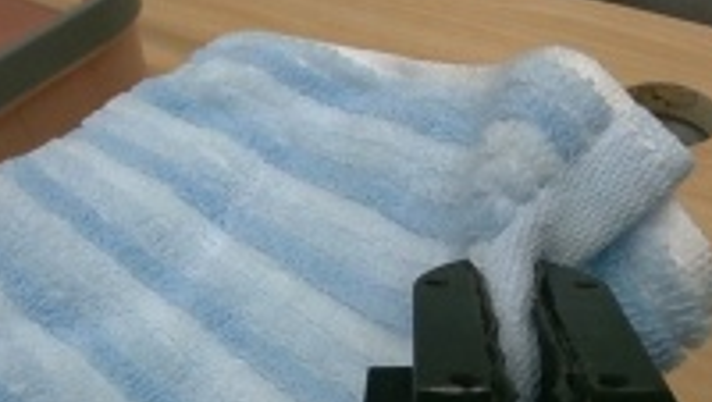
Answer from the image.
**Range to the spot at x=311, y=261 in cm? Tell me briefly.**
Depth: 15.6 cm.

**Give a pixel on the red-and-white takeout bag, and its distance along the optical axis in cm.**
I don't see any red-and-white takeout bag in this image.

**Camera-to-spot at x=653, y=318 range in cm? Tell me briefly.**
I'd say 10.2 cm.

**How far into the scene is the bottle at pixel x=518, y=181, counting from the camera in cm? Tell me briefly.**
I don't see a bottle.

